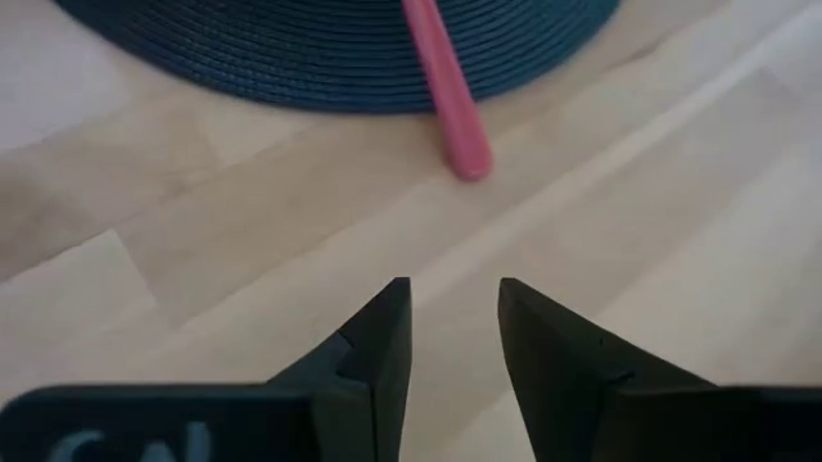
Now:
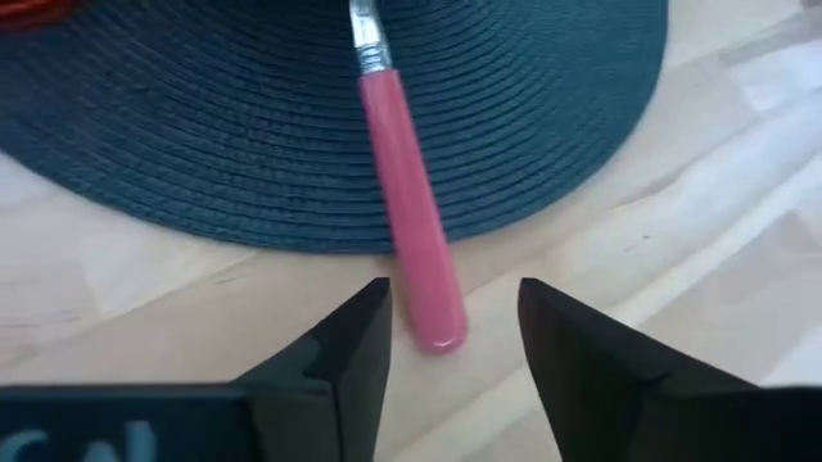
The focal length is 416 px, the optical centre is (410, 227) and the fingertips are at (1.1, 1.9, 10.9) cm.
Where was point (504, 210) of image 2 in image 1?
[511, 76]
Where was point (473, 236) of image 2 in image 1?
[489, 96]
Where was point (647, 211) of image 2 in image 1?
[633, 72]
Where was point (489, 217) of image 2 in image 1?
[500, 82]
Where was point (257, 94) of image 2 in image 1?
out of view
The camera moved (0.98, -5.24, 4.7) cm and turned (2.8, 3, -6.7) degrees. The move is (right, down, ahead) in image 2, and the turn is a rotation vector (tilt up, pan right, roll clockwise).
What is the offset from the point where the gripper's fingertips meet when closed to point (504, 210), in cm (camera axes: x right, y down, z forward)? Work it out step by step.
In image 1: (511, 76)
Lens distortion: small
Without the rotation = (511, 76) rotated by (-2.8, -3, 6.7) degrees = (502, 111)
Parallax in y = 111 − 210 = -99 px
Pixels from centre = 111 − 227 = -116 px
Depth = (focal length × move down − pixels from centre × move ahead) / parallax = (416 × (-5.24) − (-116) × 4.7) / (-99) = (-2179.84 − (-545.2)) / (-99) = -1634.64 / (-99) = 16.5 cm
Right of the camera = (x − centre x) × depth / focal length = (504 − 410) × 16.5 / 416 = 3.7 cm
Down from the camera = (y − centre y) × depth / focal length = (210 − 227) × 16.5 / 416 = -0.7 cm
Offset = (right, down, depth) − fingertips = (3.7, -0.7, 16.5) − (1.1, 1.9, 10.9) = (2.6, -2.6, 5.6) cm
Would the fingertips close on that exact spot? no
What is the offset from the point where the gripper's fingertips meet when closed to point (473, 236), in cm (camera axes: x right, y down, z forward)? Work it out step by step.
In image 1: (489, 96)
Lens distortion: small
Without the rotation = (489, 96) rotated by (-2.8, -3, 6.7) degrees = (479, 128)
Parallax in y = 128 − 236 = -108 px
Pixels from centre = 128 − 227 = -99 px
Depth = (focal length × move down − pixels from centre × move ahead) / parallax = (416 × (-5.24) − (-99) × 4.7) / (-108) = (-2179.84 − (-465.3)) / (-108) = -1714.54 / (-108) = 15.9 cm
Right of the camera = (x − centre x) × depth / focal length = (473 − 410) × 15.9 / 416 = 2.4 cm
Down from the camera = (y − centre y) × depth / focal length = (236 − 227) × 15.9 / 416 = 0.3 cm
Offset = (right, down, depth) − fingertips = (2.4, 0.3, 15.9) − (1.1, 1.9, 10.9) = (1.3, -1.6, 5.0) cm
Would the fingertips close on that exact spot? no
